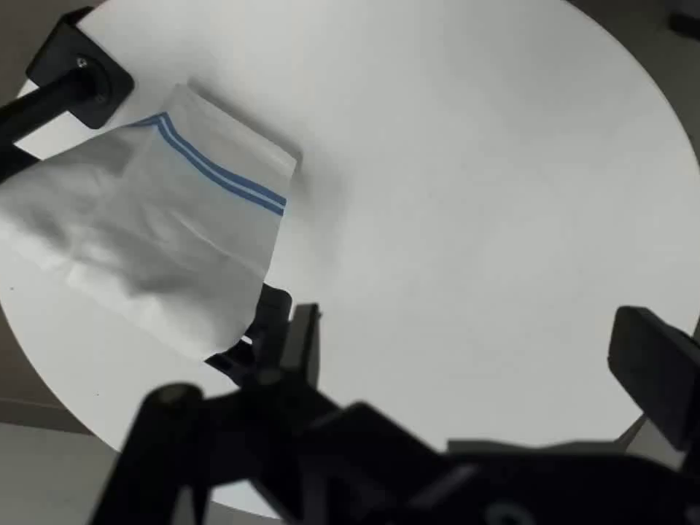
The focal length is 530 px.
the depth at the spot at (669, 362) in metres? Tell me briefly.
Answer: Around 0.130 meters.
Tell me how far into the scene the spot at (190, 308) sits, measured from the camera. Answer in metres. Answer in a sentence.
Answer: The spot at (190, 308) sits about 0.385 meters away.
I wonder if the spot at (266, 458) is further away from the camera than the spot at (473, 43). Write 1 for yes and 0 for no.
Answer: 0
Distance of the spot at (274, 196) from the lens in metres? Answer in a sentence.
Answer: The depth is 0.507 meters.
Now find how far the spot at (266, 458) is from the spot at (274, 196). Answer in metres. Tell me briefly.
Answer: Around 0.409 meters.
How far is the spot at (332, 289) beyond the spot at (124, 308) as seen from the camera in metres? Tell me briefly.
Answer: 0.298 meters behind.
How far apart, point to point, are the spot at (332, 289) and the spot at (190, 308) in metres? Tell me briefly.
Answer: Close to 0.303 meters.
